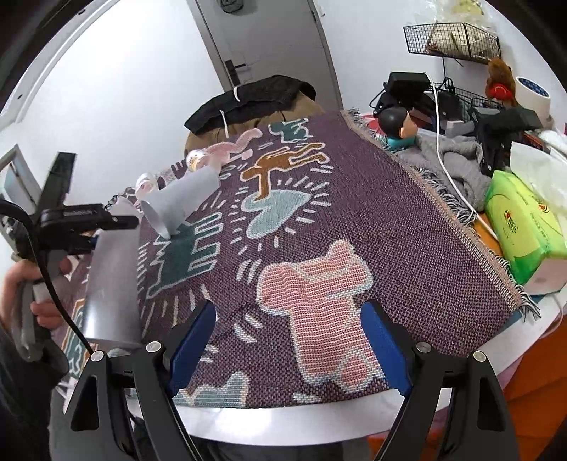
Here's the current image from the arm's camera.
If I'm looking through this camera, how far away is point (414, 280)? -> 179 mm
If you measured straight from point (127, 126) to point (207, 184) with a ruler, what would you get? -> 1830 mm
I want to know how far point (127, 126) is from the camera. -> 1337 mm
From where the camera stands, is point (152, 319) or point (145, 197) closer? -> point (152, 319)
How distant is point (414, 280) from point (145, 197)? -> 395 mm
Out of point (207, 184) and point (340, 231), which is closer in? -> point (340, 231)
quick q: point (336, 255) under 300 mm from the cam? (Y/N) -> Y
